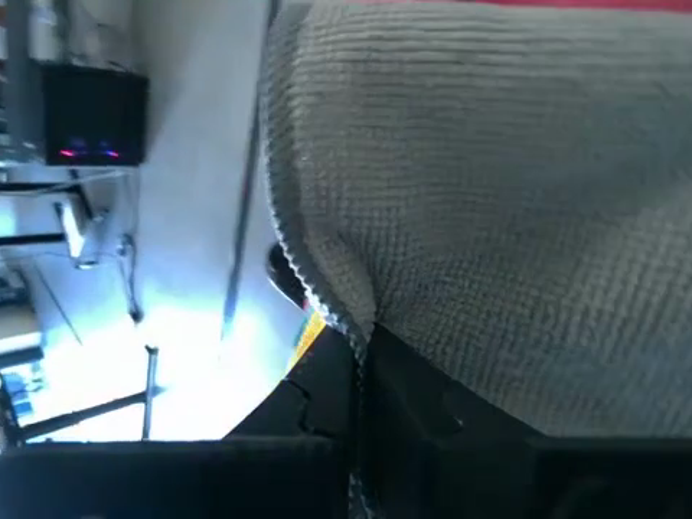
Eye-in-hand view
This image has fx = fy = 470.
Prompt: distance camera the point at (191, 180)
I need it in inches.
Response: 87.0 in.

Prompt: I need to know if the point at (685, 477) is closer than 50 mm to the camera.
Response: Yes.

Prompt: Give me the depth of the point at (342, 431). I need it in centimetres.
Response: 6.1 cm.

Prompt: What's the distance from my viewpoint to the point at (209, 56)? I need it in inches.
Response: 77.8 in.

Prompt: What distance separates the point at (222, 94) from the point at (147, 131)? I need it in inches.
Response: 30.0 in.

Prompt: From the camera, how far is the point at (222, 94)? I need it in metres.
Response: 1.945 m.

